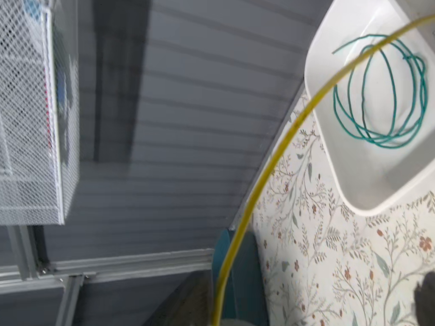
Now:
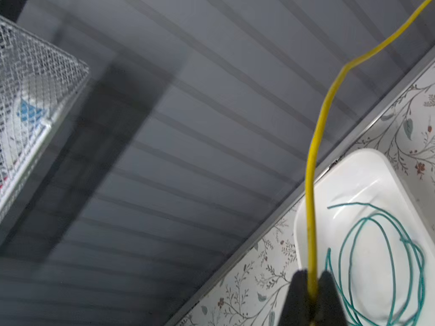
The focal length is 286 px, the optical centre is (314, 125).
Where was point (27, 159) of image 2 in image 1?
[50, 48]
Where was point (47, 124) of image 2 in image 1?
[47, 10]
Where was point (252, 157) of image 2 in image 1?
[260, 34]
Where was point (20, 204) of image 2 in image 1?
[90, 117]
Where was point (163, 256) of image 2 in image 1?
[218, 145]
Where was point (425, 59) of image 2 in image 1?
out of view
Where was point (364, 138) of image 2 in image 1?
out of view
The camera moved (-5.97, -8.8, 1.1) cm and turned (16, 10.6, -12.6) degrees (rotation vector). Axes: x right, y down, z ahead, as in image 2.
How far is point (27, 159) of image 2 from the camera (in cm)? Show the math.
Match in image 1: (50, 48)
Lens distortion: small, but non-square pixels can throw off triangulation
Depth ≈ 24.5 cm
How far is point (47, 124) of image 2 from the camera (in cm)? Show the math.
Match in image 1: (47, 10)
Lens distortion: small, but non-square pixels can throw off triangulation
Depth ≈ 23.8 cm
